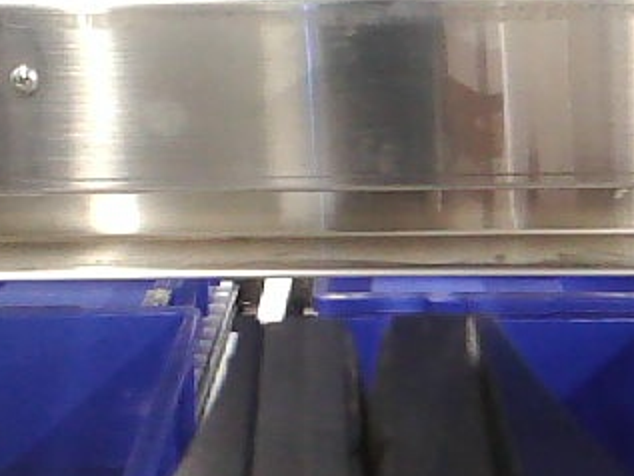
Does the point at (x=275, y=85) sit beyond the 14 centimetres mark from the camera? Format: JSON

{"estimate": true}

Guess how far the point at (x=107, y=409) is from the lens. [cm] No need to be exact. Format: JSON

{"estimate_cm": 97}

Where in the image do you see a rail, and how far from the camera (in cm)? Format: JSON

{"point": [353, 119], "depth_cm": 33}

